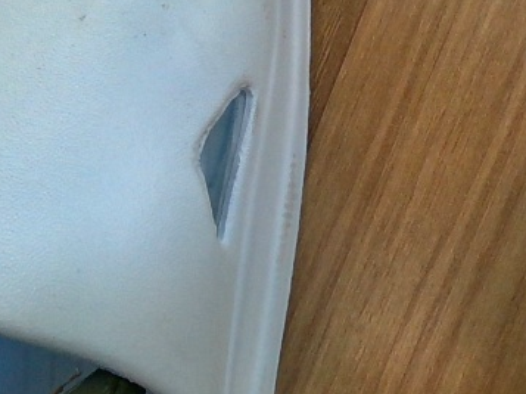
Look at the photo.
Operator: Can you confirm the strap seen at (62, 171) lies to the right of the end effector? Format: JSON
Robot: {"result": false}
